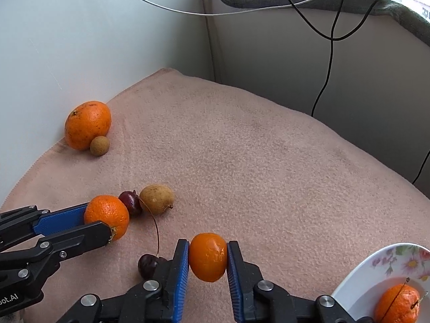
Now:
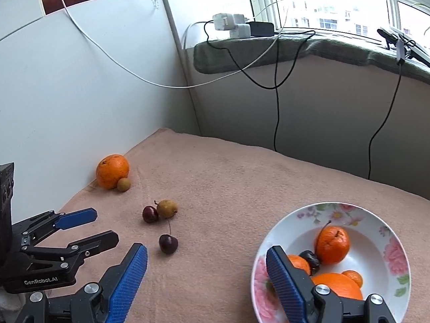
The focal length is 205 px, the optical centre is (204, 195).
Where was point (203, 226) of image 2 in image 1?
hidden
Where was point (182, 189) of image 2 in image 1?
[185, 164]
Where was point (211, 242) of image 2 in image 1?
hidden
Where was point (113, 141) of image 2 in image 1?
[94, 82]
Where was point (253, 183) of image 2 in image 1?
[300, 173]
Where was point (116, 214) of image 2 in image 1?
[83, 194]
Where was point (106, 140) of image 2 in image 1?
[84, 81]
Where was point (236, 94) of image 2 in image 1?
[273, 37]
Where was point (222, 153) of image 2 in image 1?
[251, 112]
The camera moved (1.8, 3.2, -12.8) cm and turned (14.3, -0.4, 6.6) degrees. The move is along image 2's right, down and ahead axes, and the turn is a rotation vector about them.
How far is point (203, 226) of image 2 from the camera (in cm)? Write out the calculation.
Same point in image 1: hidden, so can't triangulate
Depth by eye ≈ 27.1 cm
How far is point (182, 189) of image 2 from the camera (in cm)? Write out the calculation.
Same point in image 1: (185, 164)
Lens distortion: small
With the camera's turn undone = (185, 164) rotated by (-14.3, 0.4, -6.6) degrees = (186, 218)
Parallax in y = 218 − 189 = 29 px
Pixels from centre = 218 − 195 = 23 px
Depth = (focal length × move down − pixels from centre × move ahead) / parallax = (205 × 3.2 − 23 × (-12.8)) / 29 = (656 − (-294.4)) / 29 = 950.4 / 29 = 32.8 cm
